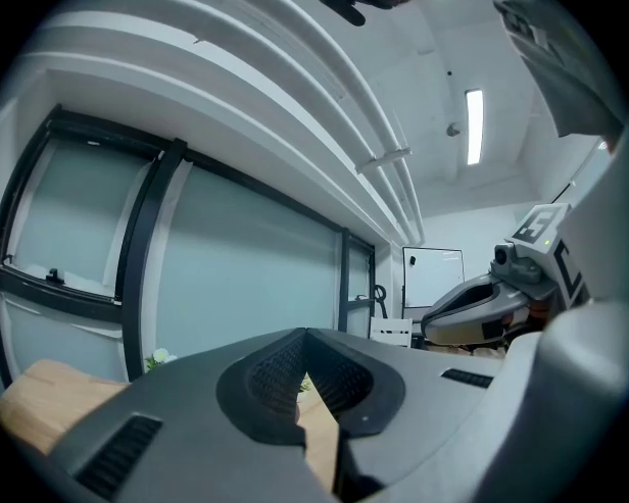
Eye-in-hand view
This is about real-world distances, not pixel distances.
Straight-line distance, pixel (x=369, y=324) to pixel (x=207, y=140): 2665 millimeters.
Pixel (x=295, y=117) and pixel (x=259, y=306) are 1193 millimeters apart.
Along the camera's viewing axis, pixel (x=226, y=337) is 756 millimeters out.
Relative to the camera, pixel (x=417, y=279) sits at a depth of 1982 millimeters.
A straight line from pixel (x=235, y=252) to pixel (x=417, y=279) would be 2295 millimeters long.
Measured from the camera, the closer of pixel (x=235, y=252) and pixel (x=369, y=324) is pixel (x=235, y=252).
